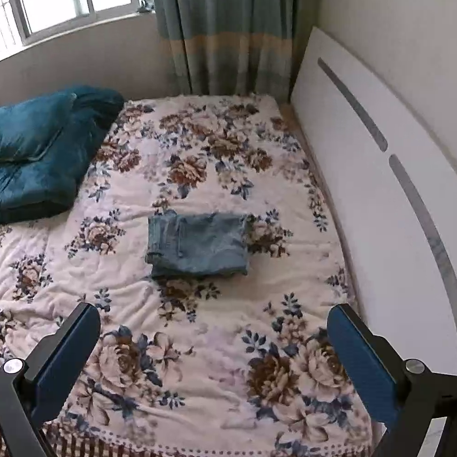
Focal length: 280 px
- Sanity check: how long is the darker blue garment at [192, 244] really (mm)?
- 293 millimeters
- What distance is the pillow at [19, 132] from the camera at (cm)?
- 108.9 centimeters
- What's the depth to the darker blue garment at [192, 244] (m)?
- 0.892 meters
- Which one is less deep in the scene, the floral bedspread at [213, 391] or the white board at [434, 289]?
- the white board
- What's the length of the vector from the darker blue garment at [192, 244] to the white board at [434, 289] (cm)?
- 71.5 centimeters
